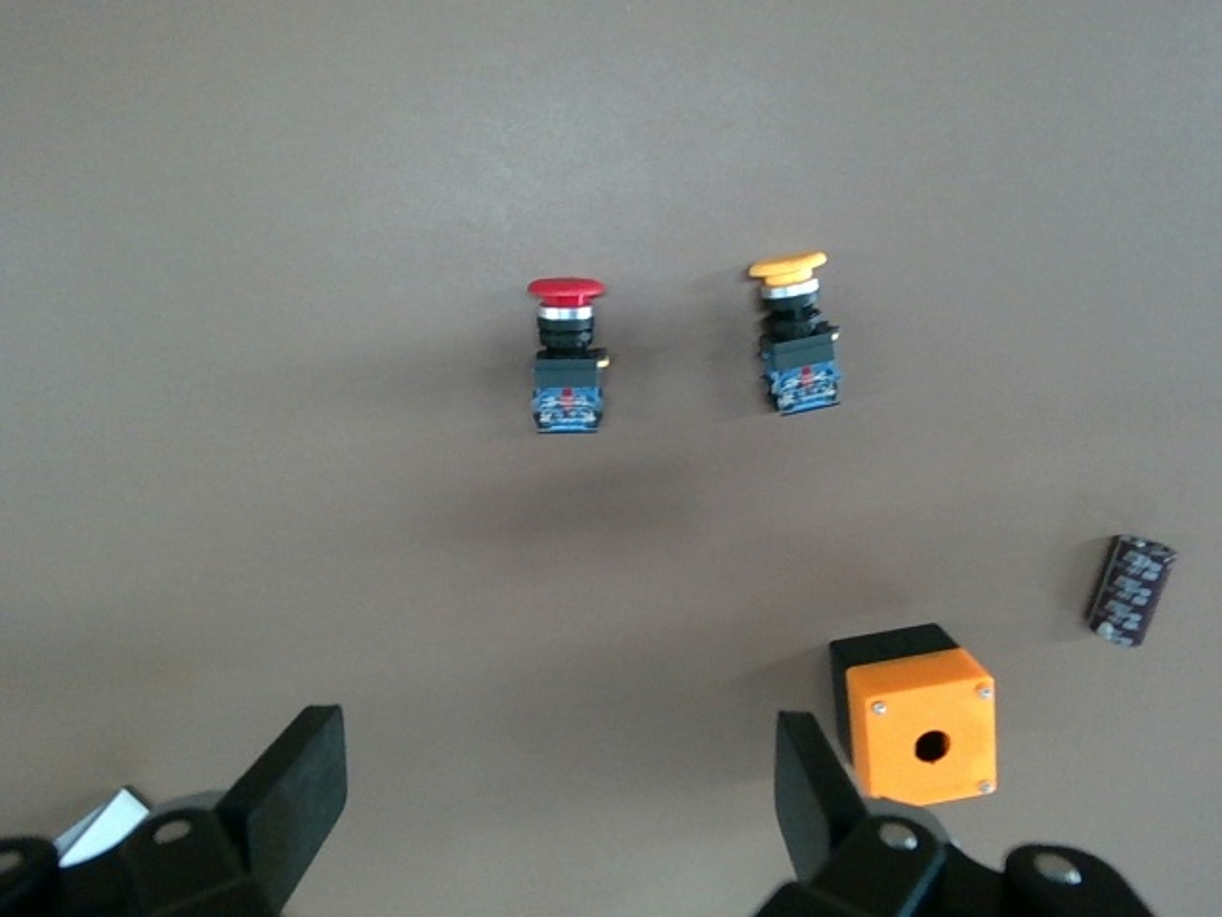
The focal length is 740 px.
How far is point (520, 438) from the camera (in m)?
0.417
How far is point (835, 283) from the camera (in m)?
0.401
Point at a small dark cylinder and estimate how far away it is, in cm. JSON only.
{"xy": [1131, 587], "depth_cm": 43.7}
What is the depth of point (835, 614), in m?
0.458
